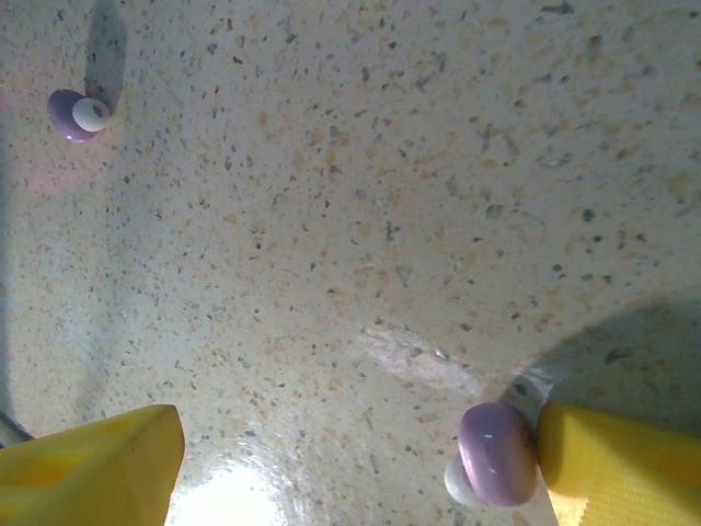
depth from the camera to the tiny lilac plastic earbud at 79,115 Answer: approximately 16.1 cm
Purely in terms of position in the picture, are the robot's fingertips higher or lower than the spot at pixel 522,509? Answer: higher
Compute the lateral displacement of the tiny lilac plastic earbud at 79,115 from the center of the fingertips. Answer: left 10.6 cm
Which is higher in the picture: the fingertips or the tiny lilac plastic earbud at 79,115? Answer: the tiny lilac plastic earbud at 79,115
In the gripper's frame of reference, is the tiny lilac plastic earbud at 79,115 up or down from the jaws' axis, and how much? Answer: up 5.3 cm
